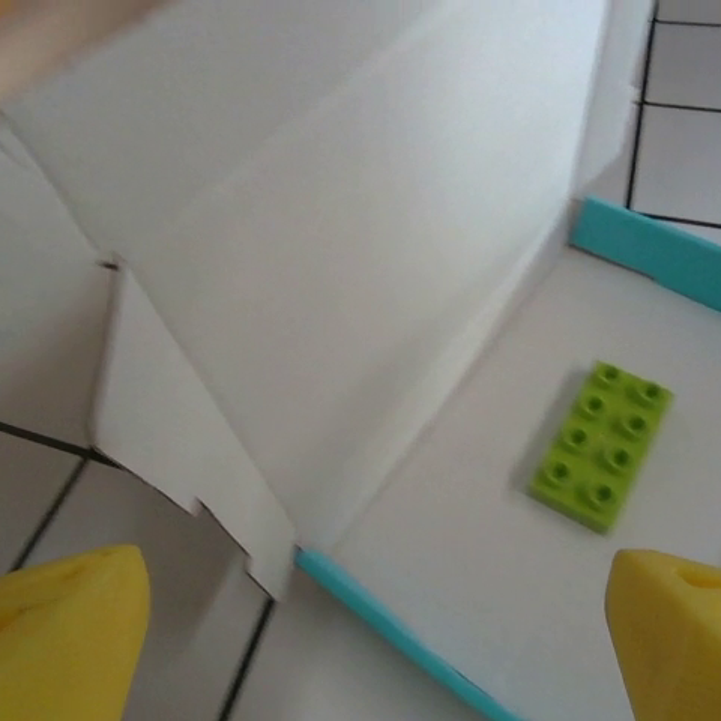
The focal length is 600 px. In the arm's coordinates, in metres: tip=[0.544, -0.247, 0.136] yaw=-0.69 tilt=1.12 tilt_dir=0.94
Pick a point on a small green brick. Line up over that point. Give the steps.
Small green brick: at (586, 473)
Going straight down, the gripper lands at: (418, 699)
Error right in the picture ≈ 0.065 m
Error up in the picture ≈ 0.070 m
Picture right, in the arm's axes = (cos(yaw), sin(yaw)) = (cos(-0.69), sin(-0.69)) = (0.771, -0.637)
Picture up, in the arm's axes = (-sin(yaw), cos(yaw)) = (0.637, 0.771)
Move = error right · picture right + error up · picture up = 0.065 · (0.771, -0.637) + 0.070 · (0.637, 0.771) = (0.095, 0.013) m
Goal = tip + move = (0.544, -0.247) + (0.095, 0.013) = (0.639, -0.234) m
Distance to move = √(0.095² + 0.013²) = 0.096 m
Lined up to begin with (within 0.02 m)? 0.096 ≥ 0.02, so no
